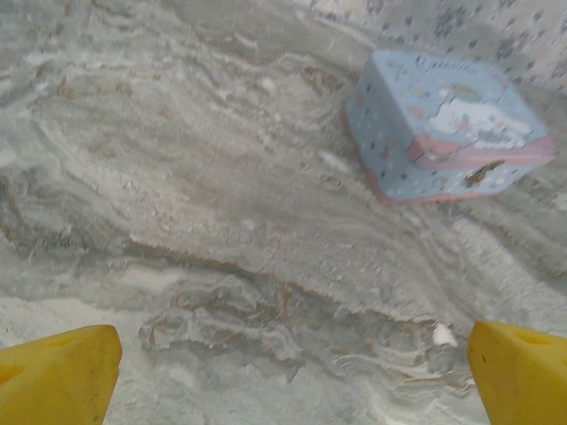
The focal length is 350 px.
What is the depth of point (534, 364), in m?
0.069
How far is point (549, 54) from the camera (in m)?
0.548
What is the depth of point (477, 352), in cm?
9.0
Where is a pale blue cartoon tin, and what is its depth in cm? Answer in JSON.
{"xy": [441, 128], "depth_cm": 28.9}
